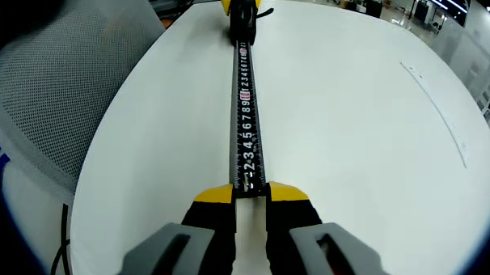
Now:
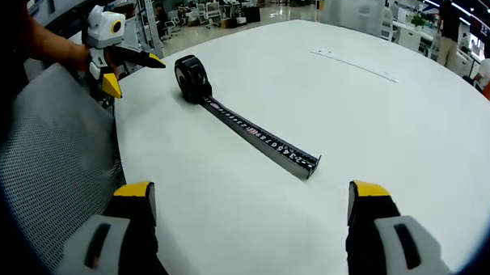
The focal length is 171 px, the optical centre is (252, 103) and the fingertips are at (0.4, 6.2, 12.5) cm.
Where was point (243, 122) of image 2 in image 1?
[248, 81]
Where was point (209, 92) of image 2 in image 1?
[250, 38]
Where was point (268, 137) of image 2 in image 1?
[252, 113]
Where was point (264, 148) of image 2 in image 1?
[233, 122]
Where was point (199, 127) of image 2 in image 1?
[213, 65]
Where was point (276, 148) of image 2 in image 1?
[243, 132]
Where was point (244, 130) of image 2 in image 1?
[238, 90]
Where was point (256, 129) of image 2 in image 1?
[250, 96]
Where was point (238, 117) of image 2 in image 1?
[249, 73]
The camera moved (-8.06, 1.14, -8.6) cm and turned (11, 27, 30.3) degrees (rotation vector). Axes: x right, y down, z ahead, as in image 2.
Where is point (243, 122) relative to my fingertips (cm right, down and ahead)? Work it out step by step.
Same point in image 1: (248, 81)
Lens distortion: small
Without the rotation = (248, 81) rotated by (-11, -27, -30.3) degrees = (160, 141)
Disparity in x = 160 − 243 = -83 px
Pixels from centre = 160 − 252 = -92 px
Depth = (focal length × move right − pixels from centre × move ahead) / disparity = (171 × (-8.06) − (-92) × (-8.6)) / (-83) = (-1378.26 − 791.2) / (-83) = -2169.46 / (-83) = 26.1 cm
Right of the camera = (x − centre x) × depth / focal length = (243 − 252) × 26.1 / 171 = -1.4 cm
Down from the camera = (y − centre y) × depth / focal length = (122 − 103) × 26.1 / 171 = 2.9 cm
From the fingertips = (right, down, depth) − fingertips = (-1.4, 2.9, 26.1) − (0.4, 6.2, 12.5) = (-1.8, -3.3, 13.6) cm
Between the fingers? no
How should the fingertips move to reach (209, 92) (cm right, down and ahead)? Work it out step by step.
Same point in image 1: (250, 38)
Lens distortion: small
Without the rotation = (250, 38) rotated by (-11, -27, -30.3) degrees = (139, 99)
Disparity in x = 139 − 209 = -70 px
Pixels from centre = 139 − 252 = -113 px
Depth = (focal length × move right − pixels from centre × move ahead) / disparity = (171 × (-8.06) − (-113) × (-8.6)) / (-70) = (-1378.26 − 971.8) / (-70) = -2350.06 / (-70) = 33.6 cm
Right of the camera ≈ -8.8 cm
Down from the camera ≈ -2.3 cm
From the fingertips = (right, down, depth) − fingertips = (-8.8, -2.3, 33.6) − (0.4, 6.2, 12.5) = (-9.2, -8.5, 21.1) cm
Between the fingers? no
